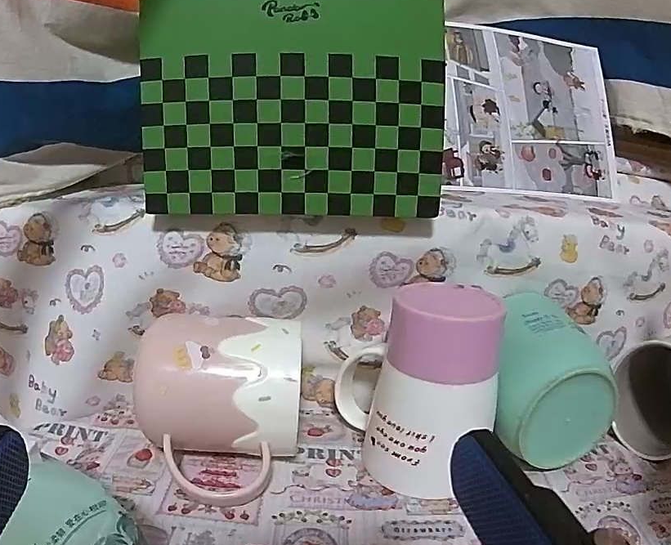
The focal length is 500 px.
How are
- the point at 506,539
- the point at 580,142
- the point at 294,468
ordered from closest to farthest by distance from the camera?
the point at 506,539 → the point at 294,468 → the point at 580,142

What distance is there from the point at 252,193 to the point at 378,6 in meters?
0.13

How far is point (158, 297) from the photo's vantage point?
30.4 centimetres

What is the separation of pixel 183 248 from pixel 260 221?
50mm

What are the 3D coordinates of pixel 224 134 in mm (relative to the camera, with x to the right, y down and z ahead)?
(-60, -77, 267)

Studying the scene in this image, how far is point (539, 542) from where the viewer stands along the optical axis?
7.5cm

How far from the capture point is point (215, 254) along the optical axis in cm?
30.1

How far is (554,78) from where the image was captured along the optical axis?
424 mm

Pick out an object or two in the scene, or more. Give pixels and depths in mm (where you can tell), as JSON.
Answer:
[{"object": "white cup", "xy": [664, 398]}, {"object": "pink mug", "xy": [218, 394], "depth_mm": 252}, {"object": "pink-topped mug", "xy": [431, 394], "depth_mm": 252}, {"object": "teal mug", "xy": [549, 386], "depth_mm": 259}]

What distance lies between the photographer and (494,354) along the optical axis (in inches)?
10.06

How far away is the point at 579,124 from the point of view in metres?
0.43

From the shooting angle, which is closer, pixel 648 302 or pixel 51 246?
pixel 51 246

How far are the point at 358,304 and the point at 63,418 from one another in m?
0.22

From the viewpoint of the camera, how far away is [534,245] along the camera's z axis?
1.064 feet

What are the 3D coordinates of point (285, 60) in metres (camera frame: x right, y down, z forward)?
(-0.023, -0.116, 0.257)

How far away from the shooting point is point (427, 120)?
27.6cm

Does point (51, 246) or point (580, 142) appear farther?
point (580, 142)

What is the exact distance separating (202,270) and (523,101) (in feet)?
1.04
